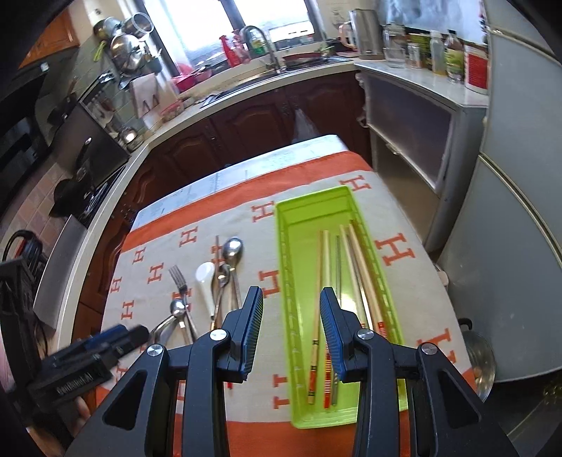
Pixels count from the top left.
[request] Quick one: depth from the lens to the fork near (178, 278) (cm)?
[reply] 35.7 centimeters
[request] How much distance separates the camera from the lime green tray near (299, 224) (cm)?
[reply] 34.8 centimeters
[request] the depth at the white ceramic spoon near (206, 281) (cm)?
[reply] 31.7 centimeters
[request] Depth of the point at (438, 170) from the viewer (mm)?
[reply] 528 millimeters
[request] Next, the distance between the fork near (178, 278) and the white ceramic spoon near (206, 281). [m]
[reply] 0.084 meters
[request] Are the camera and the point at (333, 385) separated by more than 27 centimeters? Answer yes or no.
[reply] no
